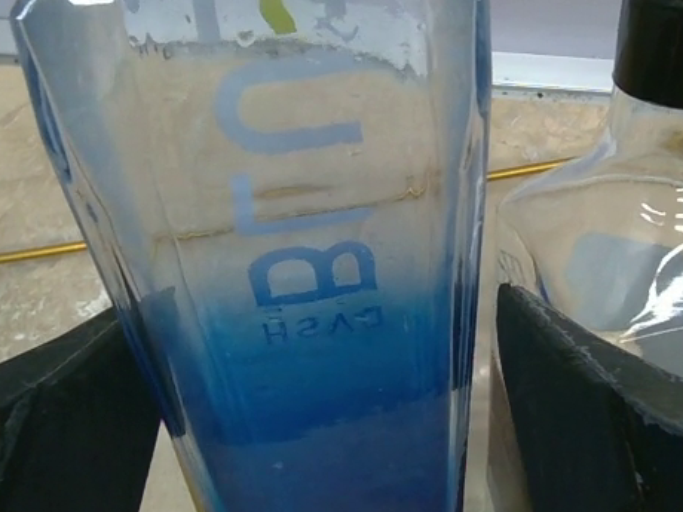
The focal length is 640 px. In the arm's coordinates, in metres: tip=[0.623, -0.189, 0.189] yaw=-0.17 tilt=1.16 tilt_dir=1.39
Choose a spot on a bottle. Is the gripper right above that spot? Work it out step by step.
Bottle: pixel (248, 15)
Going straight down, the gripper lands at: (336, 297)
Offset right in the picture ~ -0.010 m
Offset up in the picture ~ 0.022 m
Picture right, in the arm's axes = (cos(yaw), sin(yaw)) = (cos(-0.17), sin(-0.17)) = (0.986, -0.169)
Picture up, in the arm's axes = (-sin(yaw), cos(yaw)) = (0.169, 0.986)
Move = offset right * picture right + offset up * picture up = -0.010 * (0.986, -0.169) + 0.022 * (0.169, 0.986) = (-0.006, 0.023) m
Target = tip + move = (0.623, -0.189) + (-0.006, 0.023) = (0.617, -0.166) m
Length of the move = sqrt((-0.006)**2 + 0.023**2) = 0.024 m
Lined up (within 0.02 m)? 0.024 >= 0.02, so no
